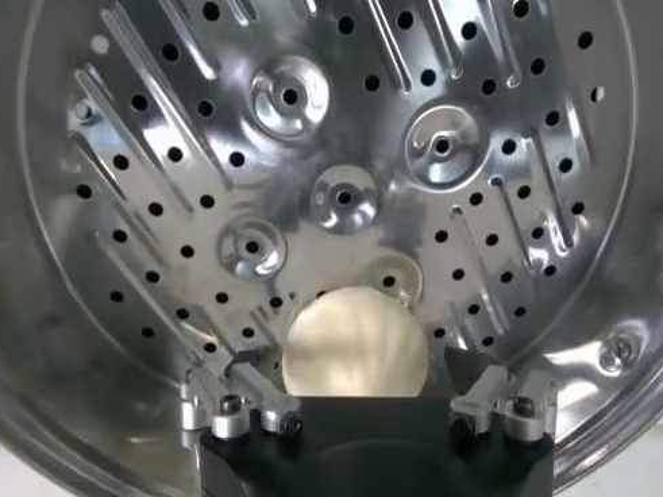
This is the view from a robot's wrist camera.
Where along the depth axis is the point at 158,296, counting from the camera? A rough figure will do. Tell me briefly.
Roughly 227 mm.

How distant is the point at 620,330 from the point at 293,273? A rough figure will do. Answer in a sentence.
I'd say 159 mm.

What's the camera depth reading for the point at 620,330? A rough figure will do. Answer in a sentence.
Its depth is about 207 mm.

